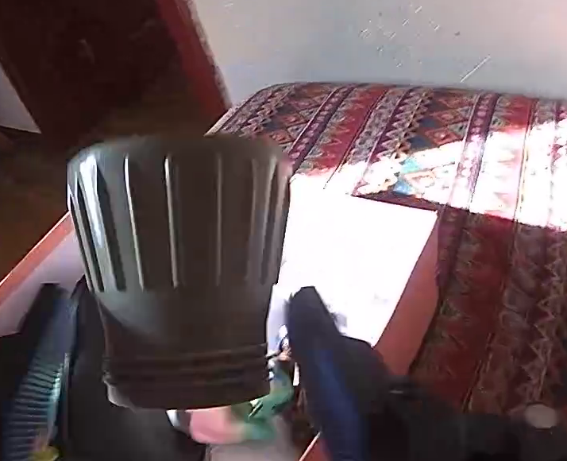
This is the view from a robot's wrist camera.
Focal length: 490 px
- How far away from the viewer does the point at (372, 69) sit? No need to be exact. Reply in plain English.
- The z-distance from the camera to the point at (372, 69) is 76 centimetres.
- For the log: distance between the point at (372, 69) and the point at (32, 156)? No need to be exact. Reply in plain English.
- The direct distance between the point at (372, 69) and the point at (32, 156) works out to 146 centimetres.
- Give me the depth of the point at (32, 156). No need to be exact. Reply in plain English.
- The point at (32, 156) has a depth from the camera of 171 centimetres.
- Who's farther from the camera here, the point at (430, 255) or the point at (208, 197)? Reply in plain English.
- For the point at (430, 255) versus the point at (208, 197), the deeper object is the point at (430, 255).
